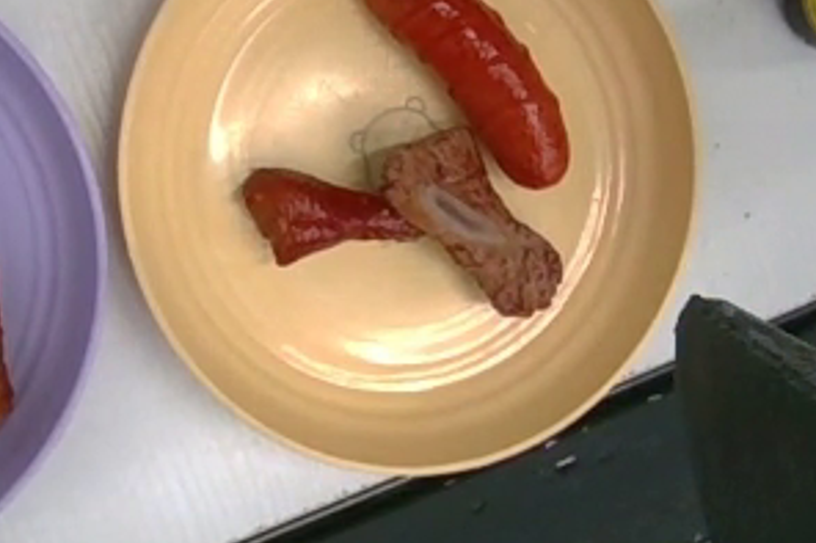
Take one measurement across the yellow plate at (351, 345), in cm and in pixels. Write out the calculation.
Physical size ≈ 19.7 cm
Opposite edges: (119, 168), (693, 168)
Size in the image = 693 - 119 = 574 px
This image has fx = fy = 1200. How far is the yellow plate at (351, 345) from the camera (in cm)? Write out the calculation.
Depth = focal length · physical size / size in the image = 1200 · 19.7 / 574 = 41.2 cm
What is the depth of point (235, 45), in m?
0.388
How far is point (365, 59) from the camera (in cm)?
40.5
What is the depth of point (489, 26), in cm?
39.1
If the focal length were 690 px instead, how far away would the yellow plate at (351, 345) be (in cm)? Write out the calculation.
Depth = focal length · physical size / size in the image = 690 · 19.7 / 574 = 23.7 cm
